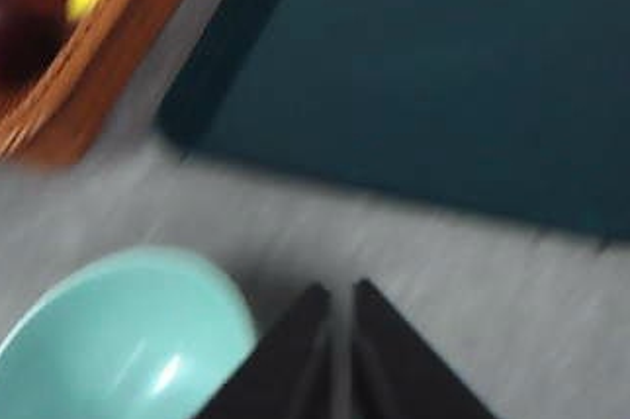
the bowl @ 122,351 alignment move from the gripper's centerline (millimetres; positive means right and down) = (-90, 159)
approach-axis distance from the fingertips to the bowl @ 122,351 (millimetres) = 201
